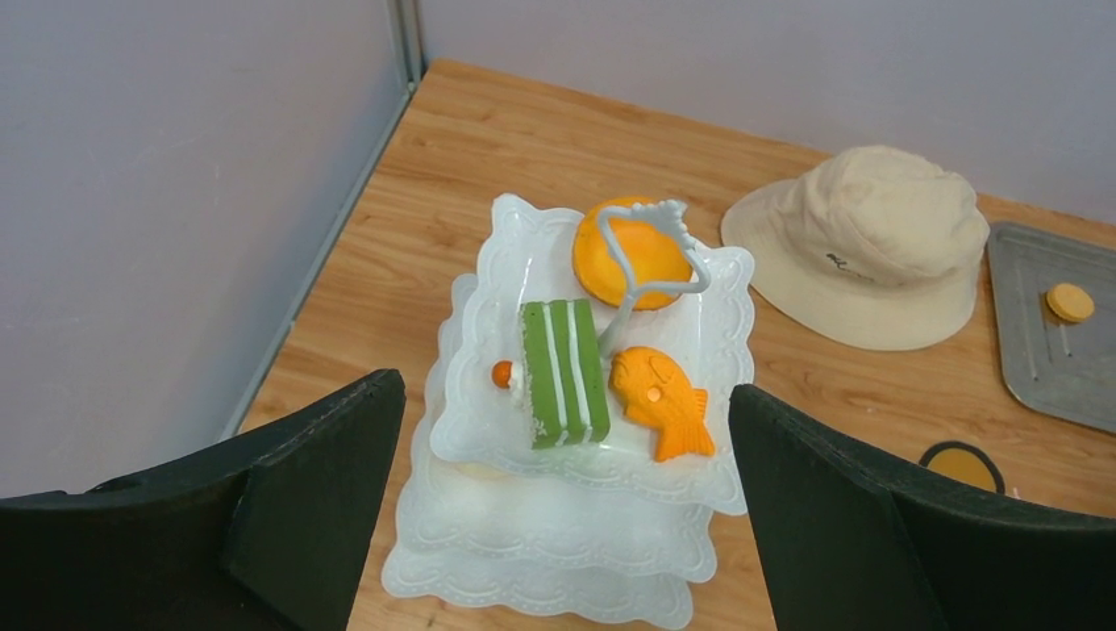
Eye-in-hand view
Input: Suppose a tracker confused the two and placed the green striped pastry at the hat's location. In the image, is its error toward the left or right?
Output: right
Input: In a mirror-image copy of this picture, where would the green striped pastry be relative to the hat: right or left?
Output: right
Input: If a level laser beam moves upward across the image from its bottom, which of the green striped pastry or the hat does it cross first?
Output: the green striped pastry
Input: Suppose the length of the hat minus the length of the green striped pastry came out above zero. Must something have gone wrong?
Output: no
